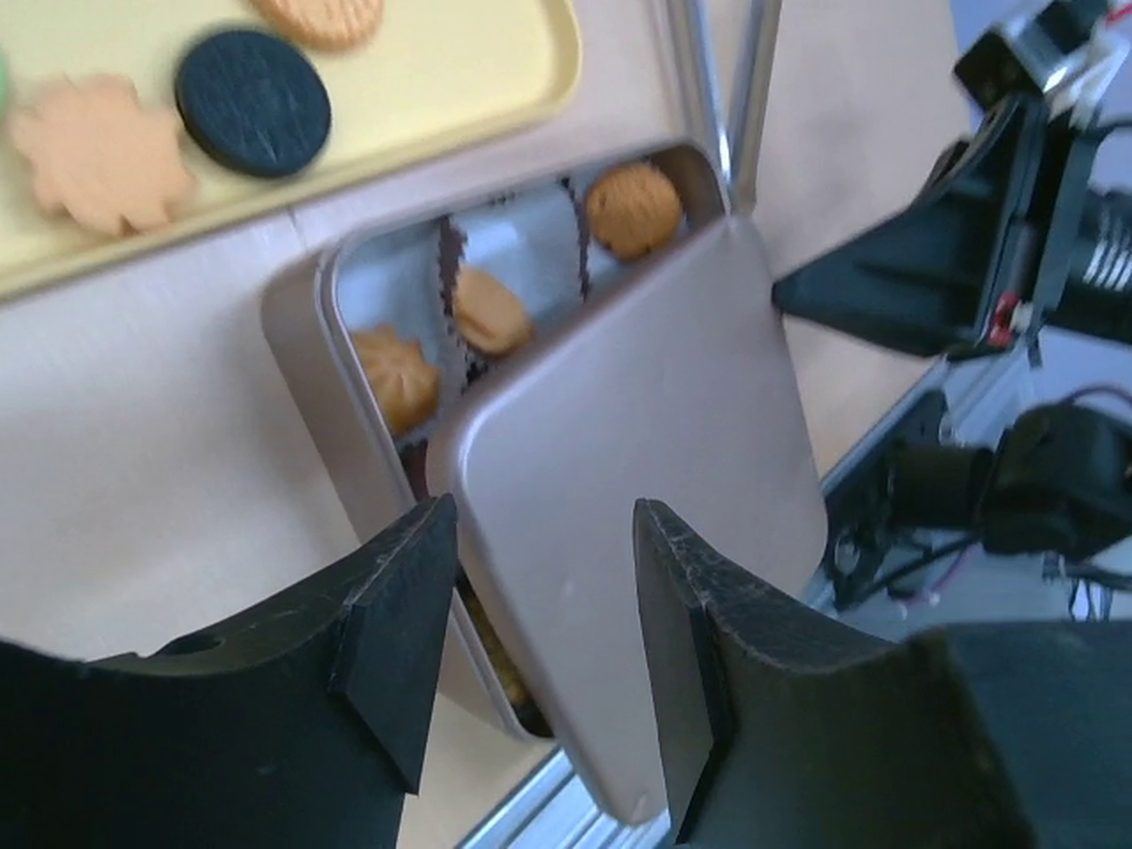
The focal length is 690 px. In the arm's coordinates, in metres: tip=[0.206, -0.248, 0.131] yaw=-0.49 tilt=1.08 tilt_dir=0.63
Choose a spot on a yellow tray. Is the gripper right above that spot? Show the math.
Yellow tray: pixel (453, 71)
Going straight down, the gripper lands at: (373, 492)
Gap right in the image ~ 0.043 m
Gap up in the image ~ 0.164 m
Image right, in the arm's axes = (cos(yaw), sin(yaw)) = (cos(-0.49), sin(-0.49)) = (0.882, -0.471)
Image up, in the arm's axes = (-sin(yaw), cos(yaw)) = (0.471, 0.882)
Move = gap right * image right + gap up * image up = 0.043 * (0.882, -0.471) + 0.164 * (0.471, 0.882) = (0.115, 0.124) m
New position = tip + move = (0.206, -0.248) + (0.115, 0.124) = (0.321, -0.124) m
Length of the move = sqrt(0.115**2 + 0.124**2) = 0.169 m
Lined up (within 0.02 m)? 0.169 >= 0.02, so no
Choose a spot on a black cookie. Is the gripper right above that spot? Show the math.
Black cookie: pixel (253, 105)
Going straight down, the gripper lands at: (373, 492)
Gap right in the image ~ -0.034 m
Gap up in the image ~ 0.121 m
Image right, in the arm's axes = (cos(yaw), sin(yaw)) = (cos(-0.49), sin(-0.49)) = (0.882, -0.471)
Image up, in the arm's axes = (-sin(yaw), cos(yaw)) = (0.471, 0.882)
Move = gap right * image right + gap up * image up = -0.034 * (0.882, -0.471) + 0.121 * (0.471, 0.882) = (0.027, 0.123) m
New position = tip + move = (0.206, -0.248) + (0.027, 0.123) = (0.233, -0.125) m
Length of the move = sqrt(0.027**2 + 0.123**2) = 0.126 m
Lined up (within 0.02 m)? 0.126 >= 0.02, so no
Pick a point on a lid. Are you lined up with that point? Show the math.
Lid: pixel (665, 398)
Going straight down, the gripper lands at: (373, 492)
Gap right in the image ~ 0.091 m
Gap up in the image ~ 0.031 m
Image right, in the arm's axes = (cos(yaw), sin(yaw)) = (cos(-0.49), sin(-0.49)) = (0.882, -0.471)
Image up, in the arm's axes = (-sin(yaw), cos(yaw)) = (0.471, 0.882)
Move = gap right * image right + gap up * image up = 0.091 * (0.882, -0.471) + 0.031 * (0.471, 0.882) = (0.095, -0.016) m
New position = tip + move = (0.206, -0.248) + (0.095, -0.016) = (0.301, -0.264) m
Length of the move = sqrt(0.095**2 + (-0.016)**2) = 0.096 m
Lined up (within 0.02 m)? 0.096 >= 0.02, so no
